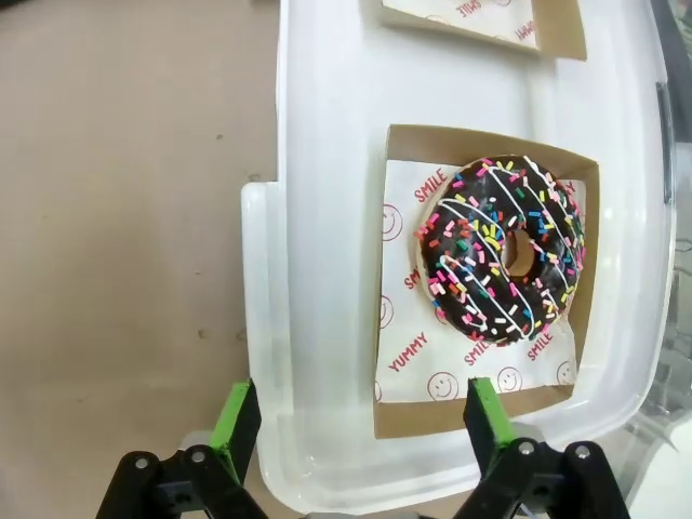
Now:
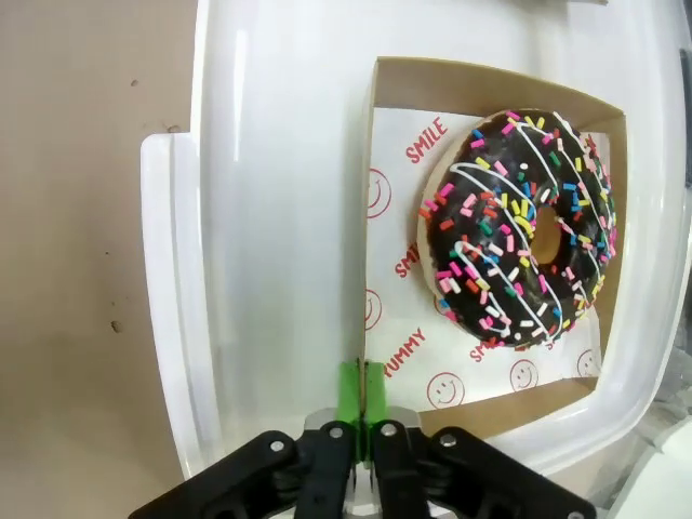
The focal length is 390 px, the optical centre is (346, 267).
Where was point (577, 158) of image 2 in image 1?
[541, 191]
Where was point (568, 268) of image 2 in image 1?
[537, 279]
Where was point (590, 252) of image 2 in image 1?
[557, 266]
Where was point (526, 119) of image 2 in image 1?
[497, 164]
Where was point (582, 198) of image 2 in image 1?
[547, 223]
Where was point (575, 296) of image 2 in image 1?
[544, 301]
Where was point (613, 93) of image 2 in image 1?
[584, 129]
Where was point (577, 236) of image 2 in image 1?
[546, 253]
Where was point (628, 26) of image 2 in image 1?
[598, 67]
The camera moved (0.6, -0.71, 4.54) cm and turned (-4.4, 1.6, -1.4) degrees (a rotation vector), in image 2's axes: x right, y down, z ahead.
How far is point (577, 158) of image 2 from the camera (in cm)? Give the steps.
Same point in image 1: (541, 191)
Lens distortion: too large to triangulate
Estimated depth ≈ 11.9 cm
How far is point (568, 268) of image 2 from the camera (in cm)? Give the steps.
Same point in image 1: (537, 279)
Lens distortion: too large to triangulate
Estimated depth ≈ 12.8 cm
